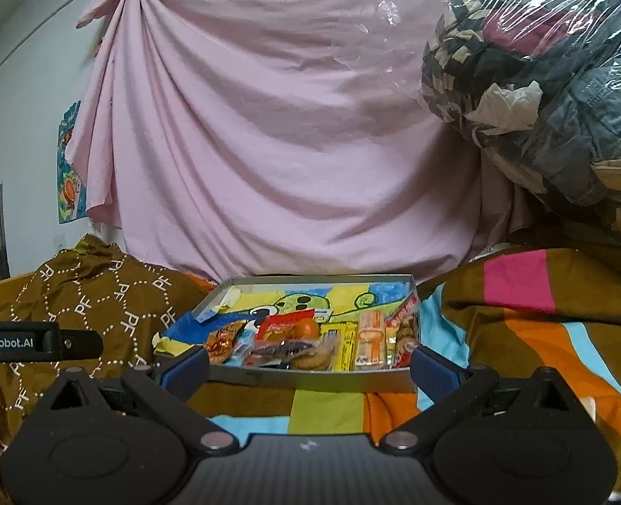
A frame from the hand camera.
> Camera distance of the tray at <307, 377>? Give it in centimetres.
Depth: 32.2 centimetres.
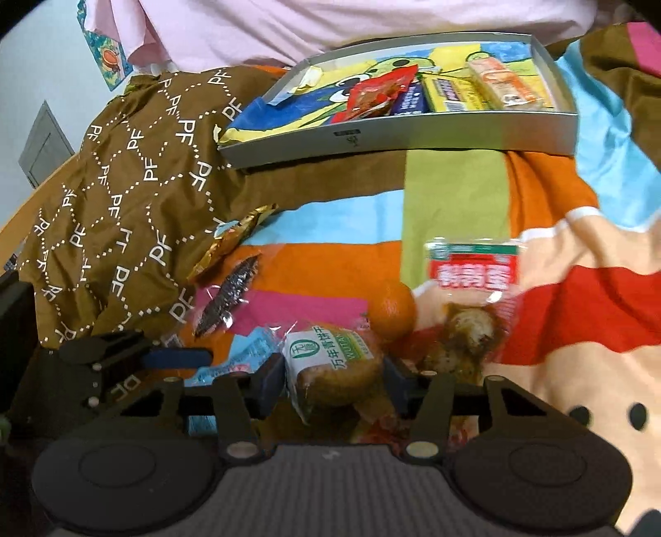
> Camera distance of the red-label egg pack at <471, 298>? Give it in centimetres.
Depth: 17.4 centimetres.
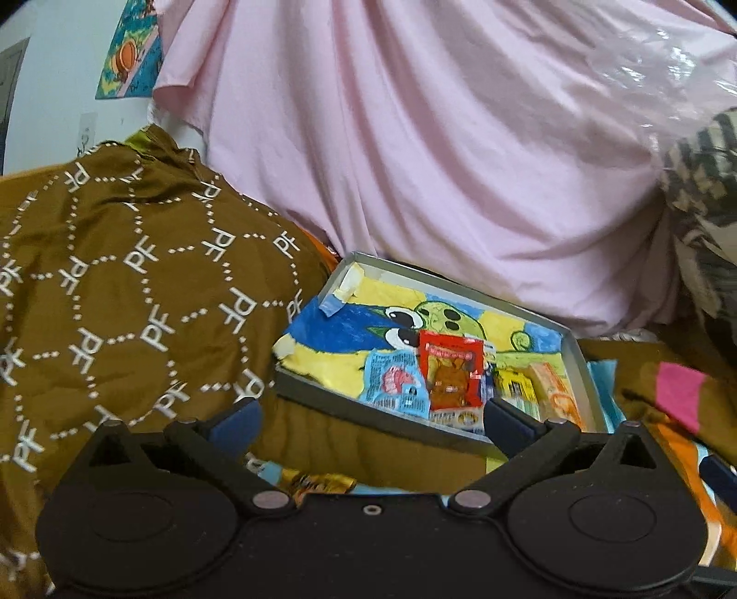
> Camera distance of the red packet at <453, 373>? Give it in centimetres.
Depth: 35.4 centimetres.
